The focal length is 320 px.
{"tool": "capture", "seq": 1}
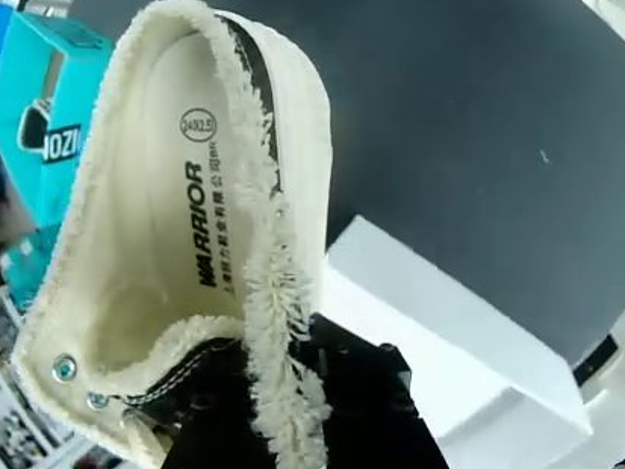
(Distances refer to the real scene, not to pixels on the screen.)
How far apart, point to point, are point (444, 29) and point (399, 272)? A straight line from point (444, 29) to point (399, 272) would be 259 millimeters long.
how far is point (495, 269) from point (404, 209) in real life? distance from point (404, 209) to point (495, 269) is roughly 132 millimeters
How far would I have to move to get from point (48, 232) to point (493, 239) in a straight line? A string stretched from point (48, 232) to point (493, 239) would measure 2192 millimeters.
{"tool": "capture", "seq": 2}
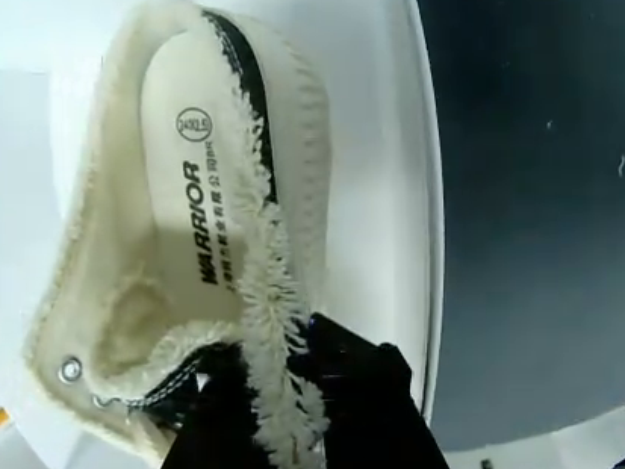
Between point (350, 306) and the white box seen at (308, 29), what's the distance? Straight-line distance, point (350, 306) to the white box seen at (308, 29): 171 millimeters.
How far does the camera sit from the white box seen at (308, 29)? The distance from the camera to the white box seen at (308, 29) is 157 millimeters.
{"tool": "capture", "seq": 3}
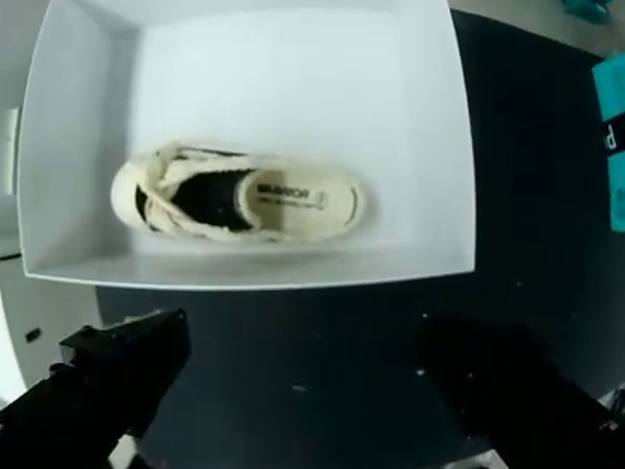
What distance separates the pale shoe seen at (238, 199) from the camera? The picture puts the pale shoe seen at (238, 199) at a depth of 264 millimeters.
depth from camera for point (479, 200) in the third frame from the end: Point (479, 200) in the third frame from the end sits 314 millimeters from the camera.
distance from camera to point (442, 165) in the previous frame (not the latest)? The range from the camera to point (442, 165) in the previous frame (not the latest) is 169 millimeters.
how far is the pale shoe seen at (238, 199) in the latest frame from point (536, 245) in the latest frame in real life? The distance separating point (536, 245) in the latest frame and the pale shoe seen at (238, 199) in the latest frame is roughly 387 millimeters.
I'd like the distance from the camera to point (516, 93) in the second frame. From where the picture was taken, point (516, 93) in the second frame is about 148 millimeters away.
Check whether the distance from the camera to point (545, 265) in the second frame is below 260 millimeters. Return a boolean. True
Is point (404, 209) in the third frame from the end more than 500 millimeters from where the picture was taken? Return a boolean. False
